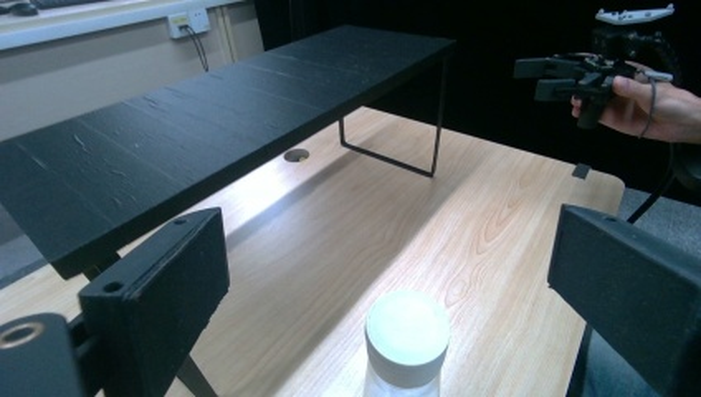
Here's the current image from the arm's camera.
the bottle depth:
229mm
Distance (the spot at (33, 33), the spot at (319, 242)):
1292mm
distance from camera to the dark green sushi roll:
not found
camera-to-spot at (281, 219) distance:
518mm
